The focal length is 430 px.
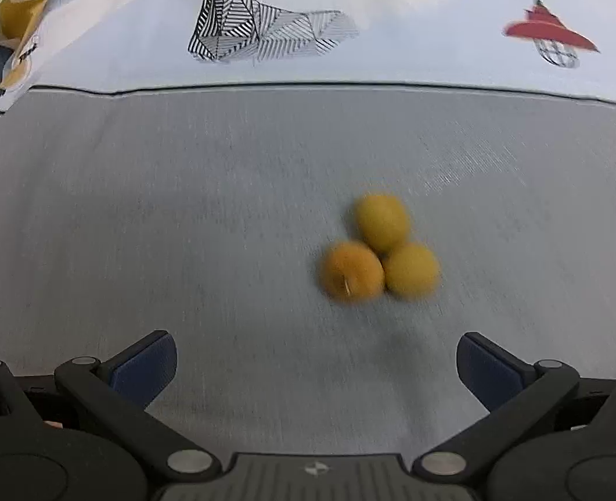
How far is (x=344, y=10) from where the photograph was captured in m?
0.28

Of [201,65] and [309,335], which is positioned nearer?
[309,335]

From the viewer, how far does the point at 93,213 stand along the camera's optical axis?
23.7 centimetres

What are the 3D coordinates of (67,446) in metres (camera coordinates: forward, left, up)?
(0.059, 0.040, -0.033)

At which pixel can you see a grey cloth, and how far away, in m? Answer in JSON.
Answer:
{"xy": [157, 203], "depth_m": 0.235}

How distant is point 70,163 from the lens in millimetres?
252

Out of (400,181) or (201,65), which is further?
(201,65)

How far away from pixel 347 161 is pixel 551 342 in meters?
0.14

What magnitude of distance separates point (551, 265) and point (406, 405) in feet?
0.33

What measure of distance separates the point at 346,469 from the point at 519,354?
0.15m

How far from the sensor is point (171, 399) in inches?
7.48

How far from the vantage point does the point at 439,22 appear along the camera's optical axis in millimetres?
270

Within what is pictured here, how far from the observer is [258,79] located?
267 millimetres

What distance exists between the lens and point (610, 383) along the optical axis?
0.08 meters

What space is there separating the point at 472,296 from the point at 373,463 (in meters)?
0.15

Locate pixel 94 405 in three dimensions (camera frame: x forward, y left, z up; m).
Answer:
(0.075, 0.043, -0.031)

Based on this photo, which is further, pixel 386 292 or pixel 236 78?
pixel 236 78

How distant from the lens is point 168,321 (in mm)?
207
